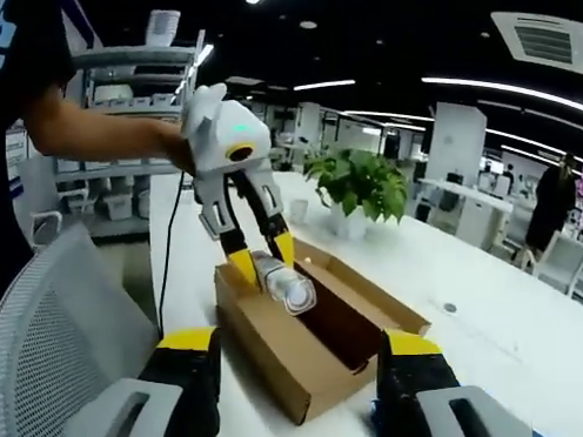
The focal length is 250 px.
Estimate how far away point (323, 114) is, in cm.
608.6
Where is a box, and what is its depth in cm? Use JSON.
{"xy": [314, 358], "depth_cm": 35.2}
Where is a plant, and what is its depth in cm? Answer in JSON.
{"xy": [359, 177], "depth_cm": 75.0}
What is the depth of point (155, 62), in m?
1.892
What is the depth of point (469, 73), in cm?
285.7
